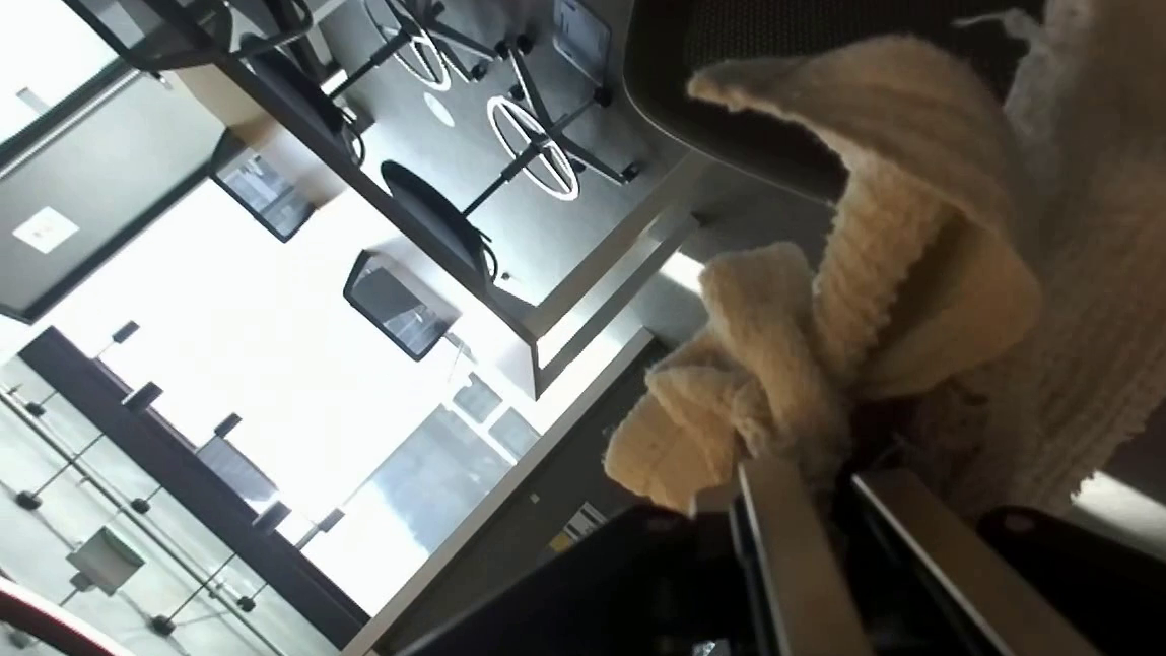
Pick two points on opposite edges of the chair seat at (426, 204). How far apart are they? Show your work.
Actual size ≈ 50.4 cm
Endpoints: (383, 163), (485, 260)
Size in pixels = √((485 - 383)² + (260 - 163)²) = 141 px
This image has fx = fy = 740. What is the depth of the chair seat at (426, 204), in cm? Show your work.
Depth = focal length × actual size / size in pixels = 740 × 50.4 / 141 = 264.5 cm
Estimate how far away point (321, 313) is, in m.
4.892
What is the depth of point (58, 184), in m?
3.468
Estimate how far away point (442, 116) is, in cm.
385.3
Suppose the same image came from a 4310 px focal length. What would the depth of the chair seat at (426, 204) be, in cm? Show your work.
Depth = focal length × actual size / size in pixels = 4310 × 50.4 / 141 = 1540.6 cm
